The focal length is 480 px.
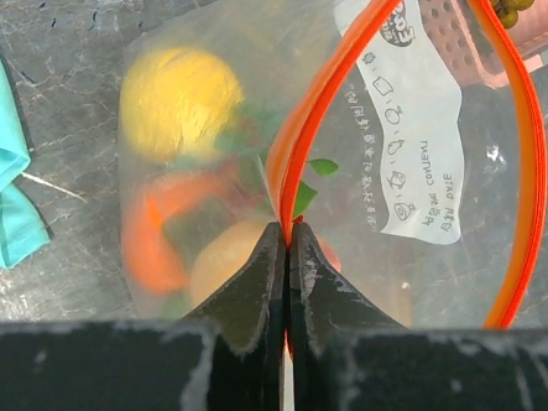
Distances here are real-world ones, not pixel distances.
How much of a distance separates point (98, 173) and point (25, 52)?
96 mm

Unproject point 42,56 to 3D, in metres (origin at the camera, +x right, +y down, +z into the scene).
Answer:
(-0.160, -0.103, 0.332)

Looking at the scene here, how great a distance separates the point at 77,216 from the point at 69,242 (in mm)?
19

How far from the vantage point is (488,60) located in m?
0.350

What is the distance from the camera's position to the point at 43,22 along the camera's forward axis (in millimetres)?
332

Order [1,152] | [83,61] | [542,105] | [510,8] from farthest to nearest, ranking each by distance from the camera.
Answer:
[542,105]
[510,8]
[83,61]
[1,152]

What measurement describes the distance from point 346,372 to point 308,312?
5.1cm

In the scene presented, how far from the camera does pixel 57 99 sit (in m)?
0.337

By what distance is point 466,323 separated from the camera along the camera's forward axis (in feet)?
1.497

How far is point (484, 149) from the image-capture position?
1.503ft

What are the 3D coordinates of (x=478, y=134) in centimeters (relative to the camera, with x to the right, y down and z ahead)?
(19.8, -6.9, 45.5)

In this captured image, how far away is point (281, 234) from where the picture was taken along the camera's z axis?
5.20 inches

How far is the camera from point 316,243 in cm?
12.5

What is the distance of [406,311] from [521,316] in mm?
138

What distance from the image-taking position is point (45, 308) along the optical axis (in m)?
0.341

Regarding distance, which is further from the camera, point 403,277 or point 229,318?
point 403,277

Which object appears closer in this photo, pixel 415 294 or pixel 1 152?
pixel 1 152

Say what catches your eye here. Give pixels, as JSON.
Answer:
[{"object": "zip-top bag", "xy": [412, 121]}, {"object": "zipper", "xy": [334, 77]}]
